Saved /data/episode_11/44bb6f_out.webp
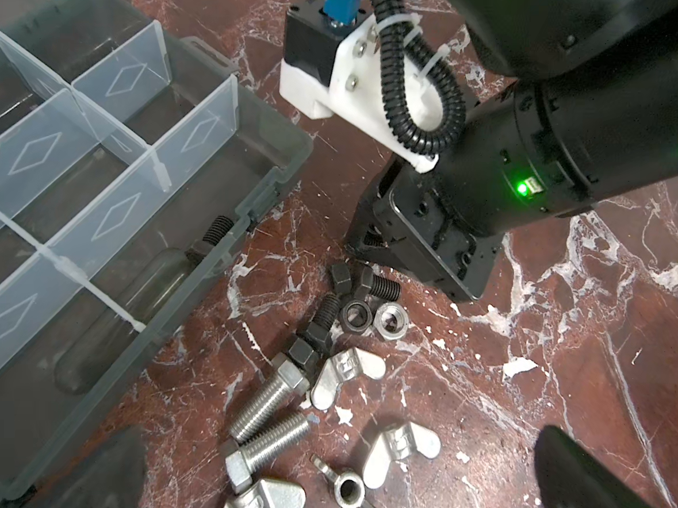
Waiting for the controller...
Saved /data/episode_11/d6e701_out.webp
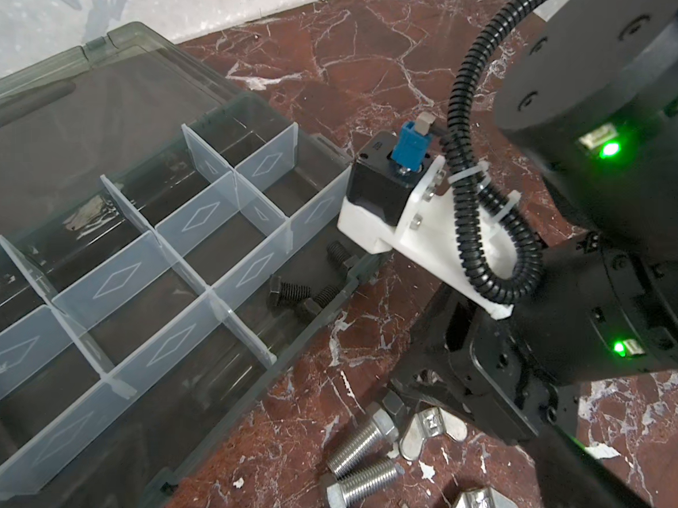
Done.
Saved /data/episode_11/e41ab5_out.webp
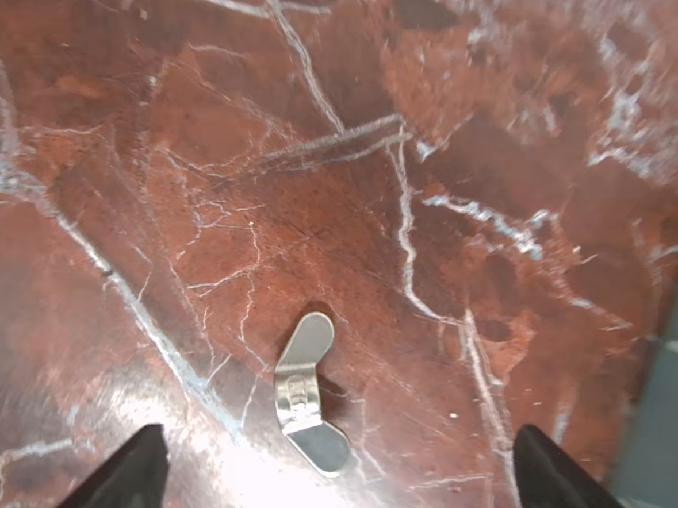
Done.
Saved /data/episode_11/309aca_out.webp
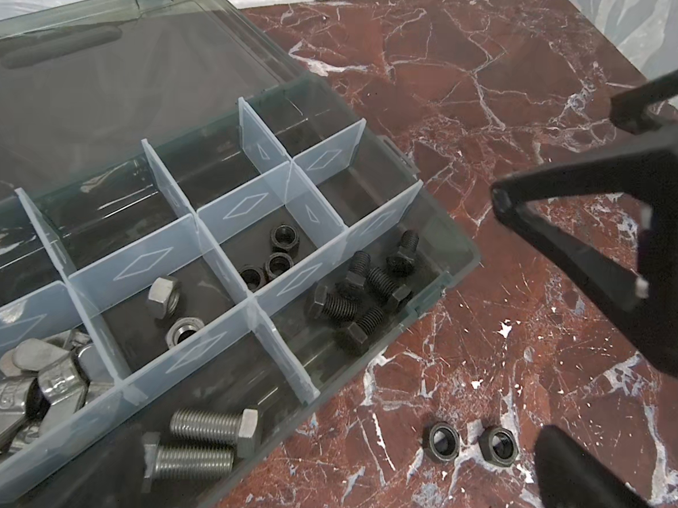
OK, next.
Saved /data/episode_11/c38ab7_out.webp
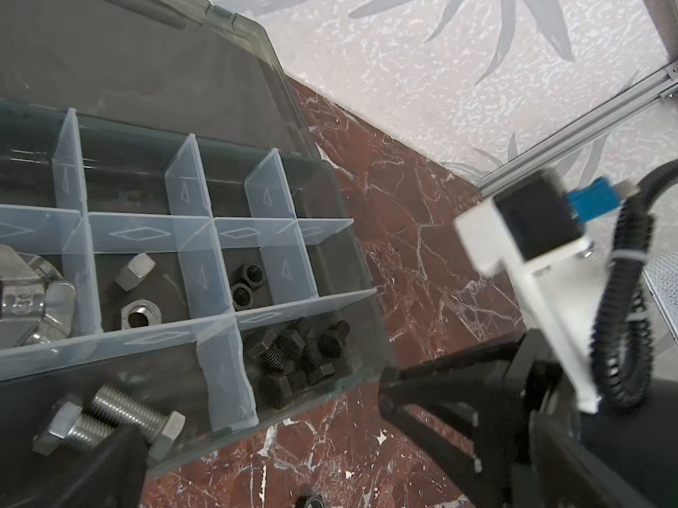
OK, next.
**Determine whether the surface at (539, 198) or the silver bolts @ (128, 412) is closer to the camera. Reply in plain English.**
Checking the surface at (539, 198) against the silver bolts @ (128, 412), the one with less depth is the surface at (539, 198).

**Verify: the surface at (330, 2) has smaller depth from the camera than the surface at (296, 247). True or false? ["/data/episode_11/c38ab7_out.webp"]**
False

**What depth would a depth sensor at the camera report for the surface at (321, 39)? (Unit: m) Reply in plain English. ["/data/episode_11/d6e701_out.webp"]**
The surface at (321, 39) has a depth from the camera of 0.480 m.

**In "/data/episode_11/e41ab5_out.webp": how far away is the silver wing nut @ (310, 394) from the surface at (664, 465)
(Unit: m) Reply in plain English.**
Going straight from the surface at (664, 465) to the silver wing nut @ (310, 394) covers 0.140 m.

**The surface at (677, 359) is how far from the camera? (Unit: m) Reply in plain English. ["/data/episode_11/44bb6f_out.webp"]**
The camera is separated from the surface at (677, 359) by 0.314 m.

